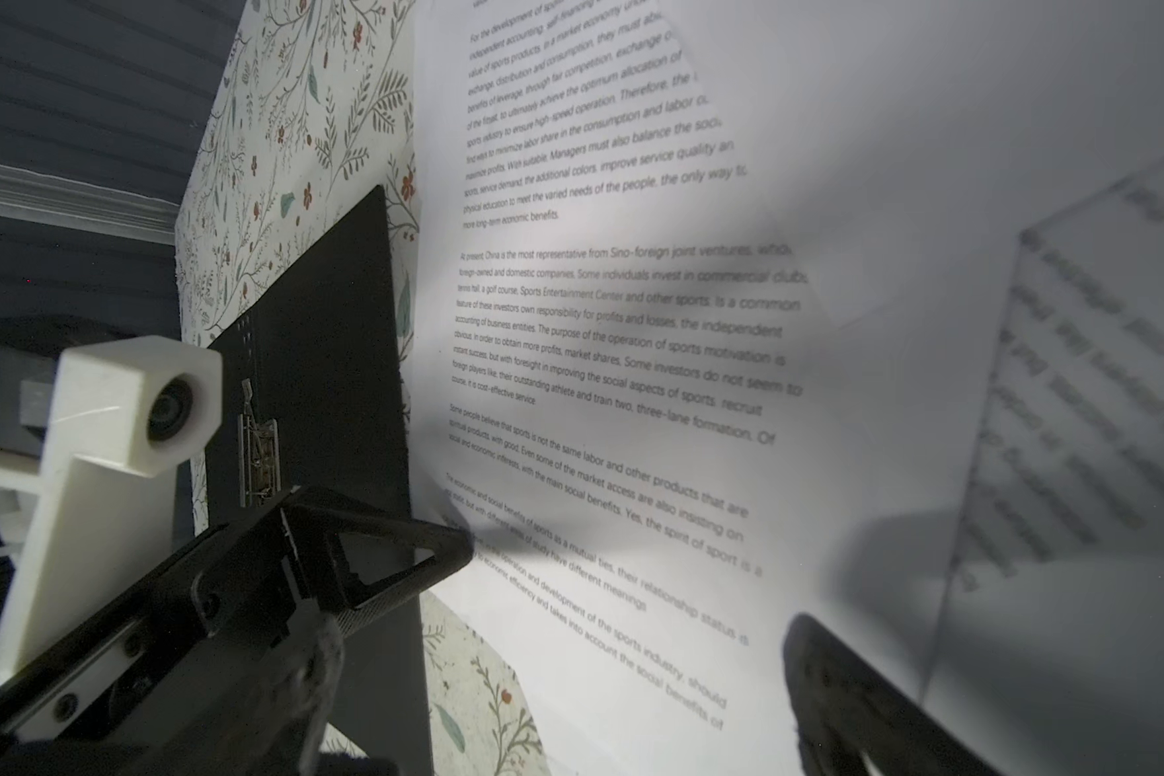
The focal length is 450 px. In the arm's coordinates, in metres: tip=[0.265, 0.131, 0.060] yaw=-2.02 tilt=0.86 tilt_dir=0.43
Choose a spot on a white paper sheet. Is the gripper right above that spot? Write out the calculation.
White paper sheet: at (835, 546)
Where the gripper would land: (674, 571)
Offset right in the image ≈ 0.043 m
Offset up in the image ≈ 0.015 m
Image right, in the arm's axes = (cos(yaw), sin(yaw)) = (cos(-2.02), sin(-2.02)) = (-0.434, -0.901)
Image up, in the arm's axes = (-sin(yaw), cos(yaw)) = (0.901, -0.434)
Move = offset right * image right + offset up * image up = 0.043 * (-0.434, -0.901) + 0.015 * (0.901, -0.434) = (-0.005, -0.045) m
Target = tip + move = (0.265, 0.131) + (-0.005, -0.045) = (0.260, 0.086) m
Distance to move = sqrt((-0.005)^2 + (-0.045)^2) = 0.045 m
Lined up (within 0.02 m)? 0.045 >= 0.02, so no
